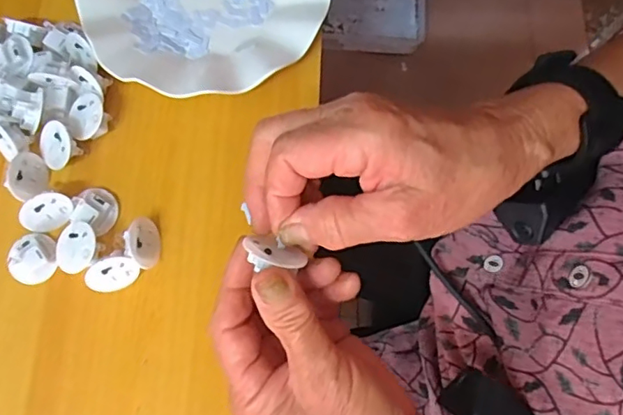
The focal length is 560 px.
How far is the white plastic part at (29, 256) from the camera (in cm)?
36.5
